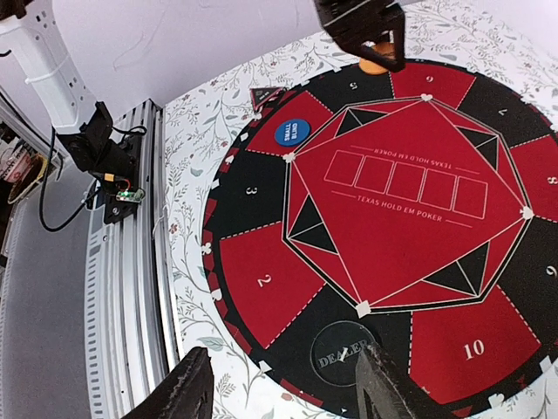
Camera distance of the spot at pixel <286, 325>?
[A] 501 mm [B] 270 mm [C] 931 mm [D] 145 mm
[B]

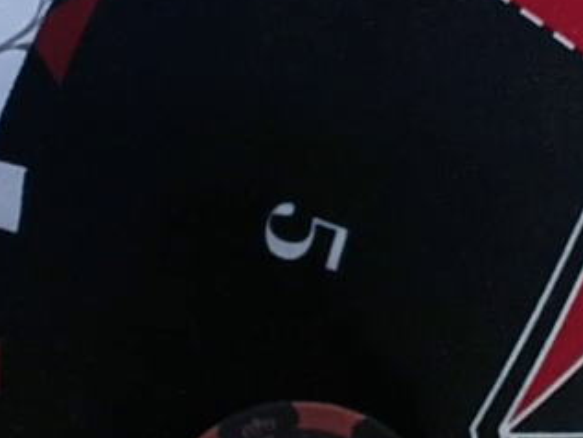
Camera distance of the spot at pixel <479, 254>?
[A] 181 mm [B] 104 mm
[B]

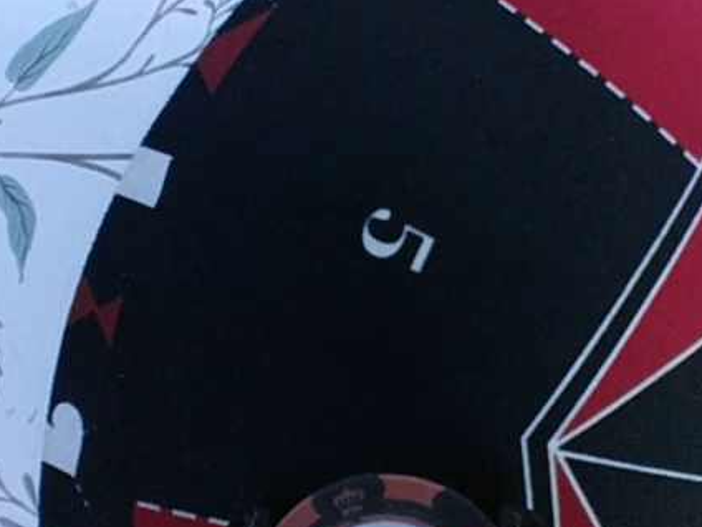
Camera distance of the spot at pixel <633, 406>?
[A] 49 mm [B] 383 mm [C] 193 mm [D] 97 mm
[D]

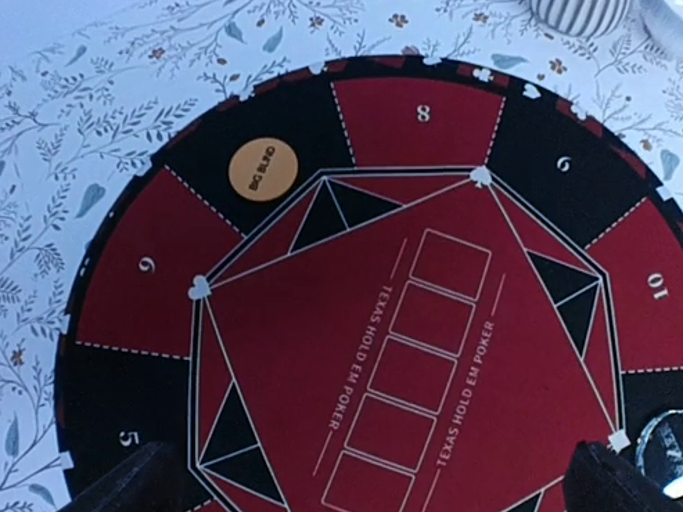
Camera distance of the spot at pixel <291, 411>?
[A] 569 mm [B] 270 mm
[B]

